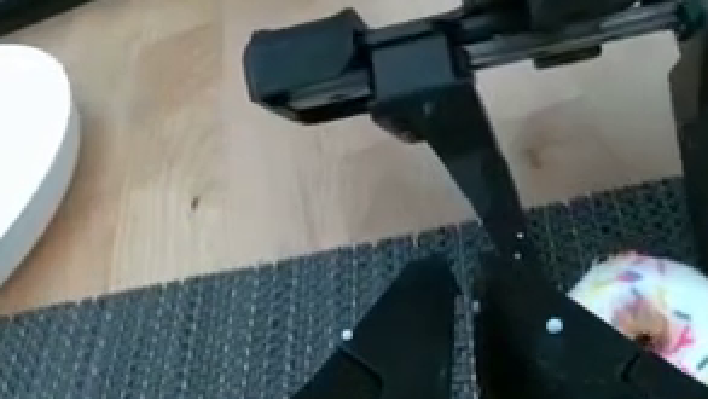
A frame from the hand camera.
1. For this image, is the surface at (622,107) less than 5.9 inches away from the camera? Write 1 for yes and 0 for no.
0
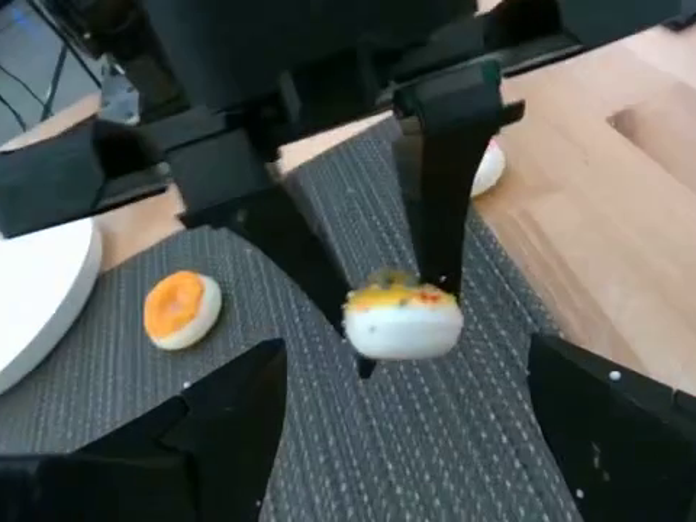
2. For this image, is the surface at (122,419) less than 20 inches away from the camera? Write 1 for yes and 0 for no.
1
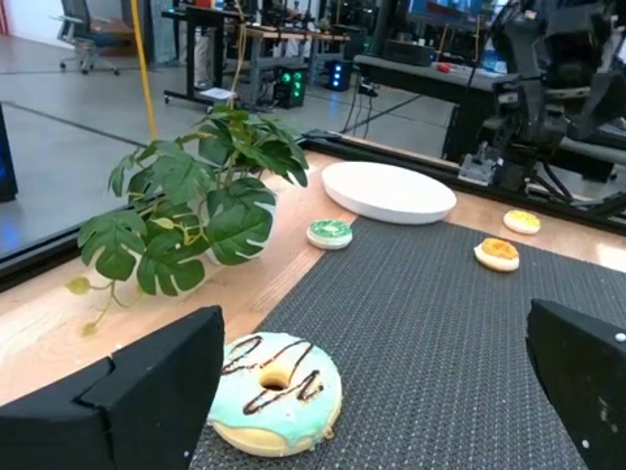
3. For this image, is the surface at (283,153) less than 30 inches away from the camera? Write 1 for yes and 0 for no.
1
